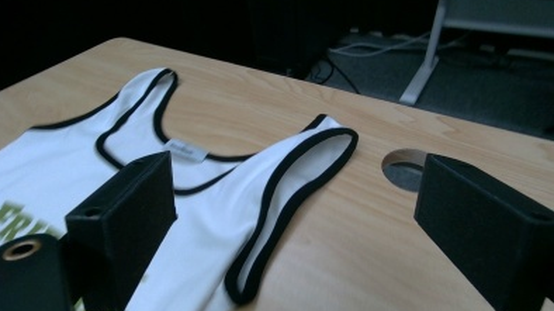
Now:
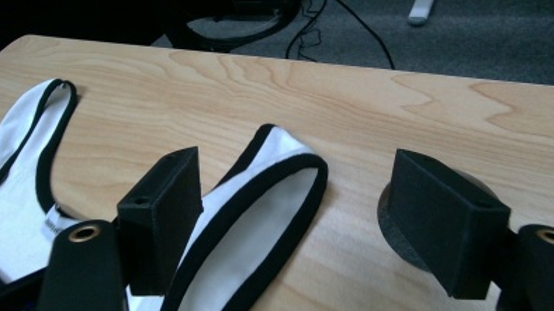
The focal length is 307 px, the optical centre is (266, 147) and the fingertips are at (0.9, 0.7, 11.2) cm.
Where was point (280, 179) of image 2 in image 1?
[332, 136]
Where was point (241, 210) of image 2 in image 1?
[306, 148]
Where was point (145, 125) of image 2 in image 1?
[232, 107]
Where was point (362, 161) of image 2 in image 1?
[374, 142]
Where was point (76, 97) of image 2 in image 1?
[176, 84]
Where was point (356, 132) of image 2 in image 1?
[372, 129]
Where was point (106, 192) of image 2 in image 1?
[207, 138]
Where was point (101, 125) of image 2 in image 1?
[199, 103]
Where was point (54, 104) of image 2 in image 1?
[160, 84]
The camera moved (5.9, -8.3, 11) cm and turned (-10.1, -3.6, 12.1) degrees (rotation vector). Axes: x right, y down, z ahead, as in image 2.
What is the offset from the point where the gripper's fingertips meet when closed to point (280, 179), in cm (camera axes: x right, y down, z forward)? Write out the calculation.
Match in image 1: (332, 136)
Lens distortion: small
Corrected for the turn = (332, 136) rotated by (10.1, 3.6, -12.1) degrees = (345, 64)
Shift in y = 64 - 179 = -115 px
Pixels from centre = 64 - 147 = -83 px
Depth = (focal length × move down - pixels from centre × move ahead) / shift = (307 × (-8.3) - (-83) × 11) / (-115) = (-2548.1 - (-913)) / (-115) = -1635.1 / (-115) = 14.2 cm
Right of the camera = (x - centre x) × depth / focal length = (280 - 266) × 14.2 / 307 = 0.6 cm
Down from the camera = (y - centre y) × depth / focal length = (179 - 147) × 14.2 / 307 = 1.5 cm
Offset = (right, down, depth) - fingertips = (0.6, 1.5, 14.2) - (0.9, 0.7, 11.2) = (-0.3, 0.8, 3.0) cm
Between the fingers? no
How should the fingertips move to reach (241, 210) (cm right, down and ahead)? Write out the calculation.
Match in image 1: (306, 148)
Lens distortion: small
Corrected for the turn = (306, 148) rotated by (10.1, 3.6, -12.1) degrees = (320, 83)
Shift in y = 83 - 210 = -127 px
Pixels from centre = 83 - 147 = -64 px
Depth = (focal length × move down - pixels from centre × move ahead) / shift = (307 × (-8.3) - (-64) × 11) / (-127) = (-2548.1 - (-704)) / (-127) = -1844.1 / (-127) = 14.5 cm
Right of the camera = (x - centre x) × depth / focal length = (241 - 266) × 14.5 / 307 = -1.2 cm
Down from the camera = (y - centre y) × depth / focal length = (210 - 147) × 14.5 / 307 = 3.0 cm
Offset = (right, down, depth) - fingertips = (-1.2, 3.0, 14.5) - (0.9, 0.7, 11.2) = (-2.1, 2.3, 3.3) cm
Between the fingers? no
